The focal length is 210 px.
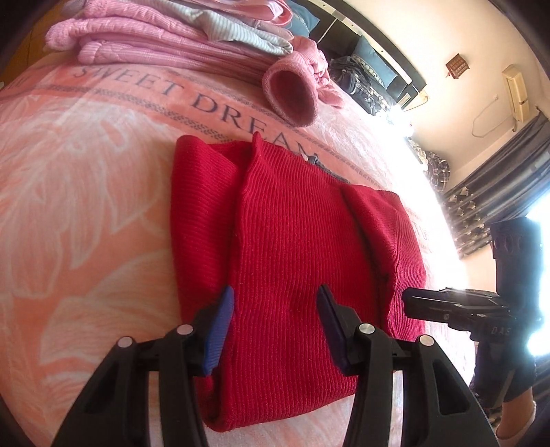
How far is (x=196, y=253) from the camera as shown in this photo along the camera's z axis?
0.131 metres

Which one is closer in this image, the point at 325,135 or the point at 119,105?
the point at 119,105

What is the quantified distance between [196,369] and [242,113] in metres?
0.294

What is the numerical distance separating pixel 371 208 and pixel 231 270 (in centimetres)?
19.6

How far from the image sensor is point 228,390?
3.96 inches

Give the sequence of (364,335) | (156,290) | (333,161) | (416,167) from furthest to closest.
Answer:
(416,167) > (333,161) > (156,290) > (364,335)

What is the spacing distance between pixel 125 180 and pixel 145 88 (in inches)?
6.04

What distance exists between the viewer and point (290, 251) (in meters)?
0.174

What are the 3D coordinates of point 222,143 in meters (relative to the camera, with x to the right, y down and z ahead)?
(-0.055, -0.096, 0.206)

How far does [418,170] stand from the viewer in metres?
1.023

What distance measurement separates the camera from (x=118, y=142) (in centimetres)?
13.9

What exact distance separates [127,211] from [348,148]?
1.402 feet

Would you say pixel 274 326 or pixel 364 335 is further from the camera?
pixel 274 326

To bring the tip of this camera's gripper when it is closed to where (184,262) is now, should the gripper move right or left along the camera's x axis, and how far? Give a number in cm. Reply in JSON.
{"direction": "left", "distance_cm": 5.7}

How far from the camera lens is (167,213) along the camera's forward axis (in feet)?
0.480

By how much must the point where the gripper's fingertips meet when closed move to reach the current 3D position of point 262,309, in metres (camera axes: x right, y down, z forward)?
(-0.008, 0.017, 0.008)

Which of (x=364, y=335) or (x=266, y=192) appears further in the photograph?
(x=266, y=192)

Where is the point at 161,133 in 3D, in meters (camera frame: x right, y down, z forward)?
(-0.113, -0.100, 0.171)

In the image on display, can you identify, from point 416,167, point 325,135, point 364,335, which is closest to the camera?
point 364,335

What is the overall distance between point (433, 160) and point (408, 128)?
3.029ft

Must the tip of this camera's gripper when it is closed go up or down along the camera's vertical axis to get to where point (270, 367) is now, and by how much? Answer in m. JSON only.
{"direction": "down", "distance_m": 0.054}

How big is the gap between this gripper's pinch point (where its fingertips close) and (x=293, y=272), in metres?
0.039

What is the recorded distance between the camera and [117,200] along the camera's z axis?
124 millimetres

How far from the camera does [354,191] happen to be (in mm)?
267

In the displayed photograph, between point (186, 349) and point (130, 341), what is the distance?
0.026 m

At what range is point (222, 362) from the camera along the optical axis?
11.0cm

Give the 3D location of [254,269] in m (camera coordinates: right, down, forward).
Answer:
(-0.014, 0.025, 0.149)
